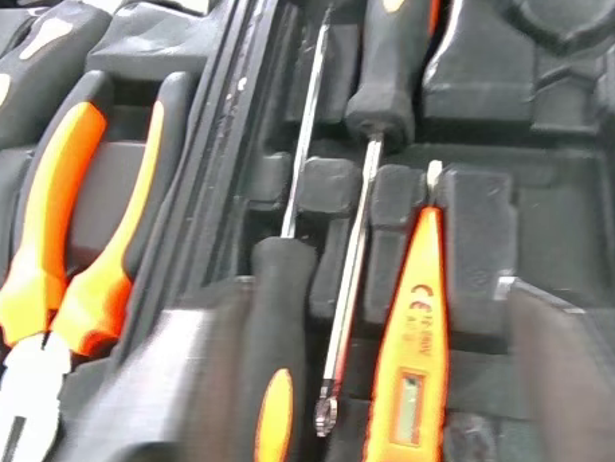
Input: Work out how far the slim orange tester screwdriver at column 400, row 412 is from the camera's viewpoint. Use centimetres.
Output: 12.5 centimetres
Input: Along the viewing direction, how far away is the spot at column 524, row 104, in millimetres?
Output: 165 millimetres
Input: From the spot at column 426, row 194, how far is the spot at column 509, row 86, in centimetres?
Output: 4.5 centimetres
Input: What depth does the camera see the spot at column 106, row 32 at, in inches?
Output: 8.4 inches
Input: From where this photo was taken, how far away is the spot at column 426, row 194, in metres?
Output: 0.158 metres
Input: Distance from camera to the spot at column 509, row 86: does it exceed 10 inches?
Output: no
